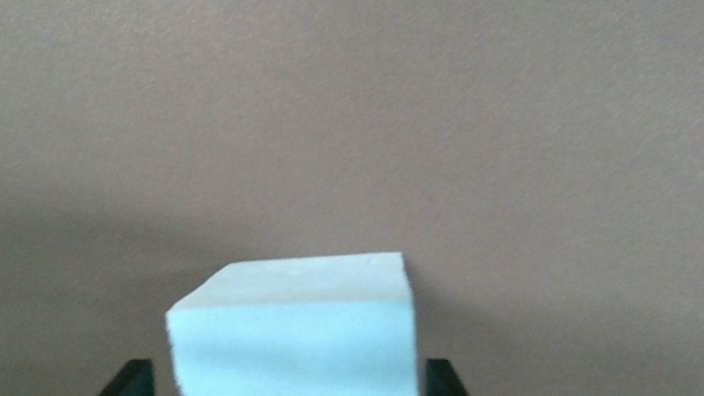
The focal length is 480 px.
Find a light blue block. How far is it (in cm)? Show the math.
Location: (296, 348)
Edge pixels: (181, 390), (416, 376)
Apparent size = sqrt((416 - 181)**2 + (390 - 376)**2) = 235 px
Real size ~ 6.1 cm
Distance from the camera = focal length * real size / apparent size = 480 * 6.1 / 235 = 12.5 cm
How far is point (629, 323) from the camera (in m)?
0.17
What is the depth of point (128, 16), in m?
0.17
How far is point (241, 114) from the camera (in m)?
0.17
